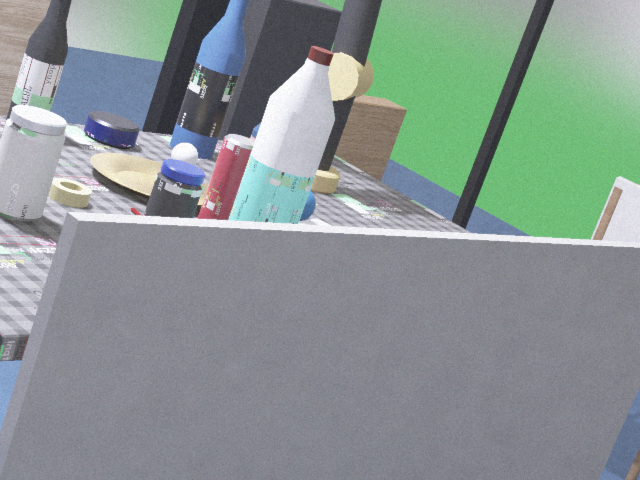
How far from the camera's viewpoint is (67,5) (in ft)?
6.713

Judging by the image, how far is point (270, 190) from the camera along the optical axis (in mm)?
1740

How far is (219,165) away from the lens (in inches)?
75.54

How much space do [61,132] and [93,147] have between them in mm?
456

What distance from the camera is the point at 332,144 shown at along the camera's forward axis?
2354 millimetres

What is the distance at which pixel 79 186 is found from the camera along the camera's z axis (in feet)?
6.103

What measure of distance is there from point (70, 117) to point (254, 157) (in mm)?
4404

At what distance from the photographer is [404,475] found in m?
1.861

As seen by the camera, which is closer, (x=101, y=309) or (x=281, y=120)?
(x=101, y=309)

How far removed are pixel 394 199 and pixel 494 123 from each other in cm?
285.0

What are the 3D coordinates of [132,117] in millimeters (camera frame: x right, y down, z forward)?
(-875, -572, 6407)

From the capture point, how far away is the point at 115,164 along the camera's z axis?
205.7 cm

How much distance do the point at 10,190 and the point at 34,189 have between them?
2.9cm

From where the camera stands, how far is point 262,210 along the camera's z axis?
68.81 inches

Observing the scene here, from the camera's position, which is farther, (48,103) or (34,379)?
(48,103)

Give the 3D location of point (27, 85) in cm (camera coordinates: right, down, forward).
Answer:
(-43.9, -23.2, 206.0)

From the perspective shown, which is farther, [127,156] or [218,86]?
[218,86]
